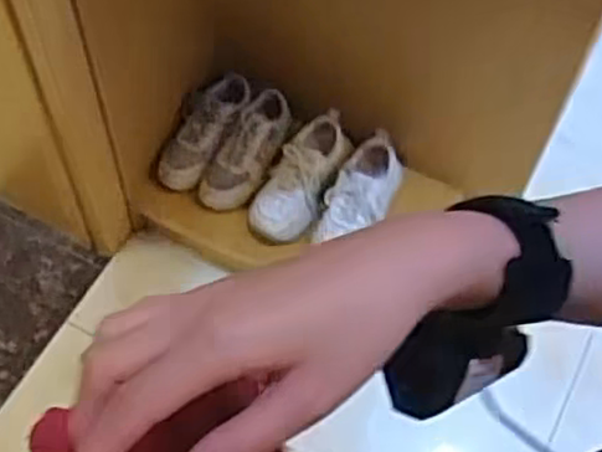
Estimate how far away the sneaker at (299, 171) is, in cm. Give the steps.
Edge pixels: (337, 115), (265, 243)
True size across the view ≈ 24.5 cm
Apparent size = √((337 - 265)² + (243 - 115)²) = 147 px
Focal length ≈ 850 px
Distance from the camera = focal length × true size / apparent size = 850 × 24.5 / 147 = 141.7 cm
